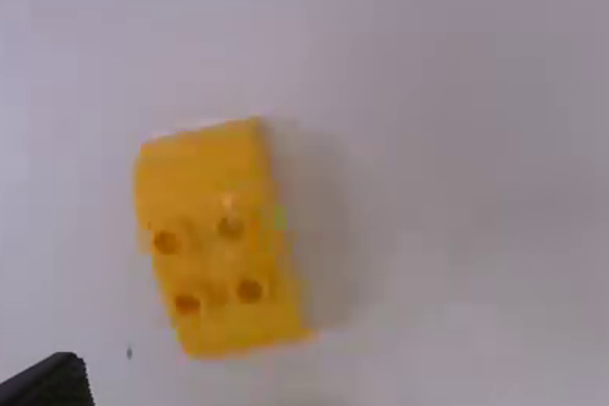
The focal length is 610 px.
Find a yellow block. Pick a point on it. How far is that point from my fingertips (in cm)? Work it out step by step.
Where the fingertips would meet: at (379, 385), depth ≈ 9.5 cm
Yellow block: at (210, 216), depth ≈ 13.8 cm
Ahead = object depth − fingertip depth = 13.8 − 9.5 = 4.3 cm
Right of the fingertips ≈ -3.8 cm
Down from the fingertips ≈ -2.3 cm
Distance = √(ahead² + right² + down²) = √(4.3² + (-3.8)² + (-2.3)²) = 6.2 cm
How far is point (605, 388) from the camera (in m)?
0.169
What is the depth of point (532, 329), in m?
0.166
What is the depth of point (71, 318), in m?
0.167
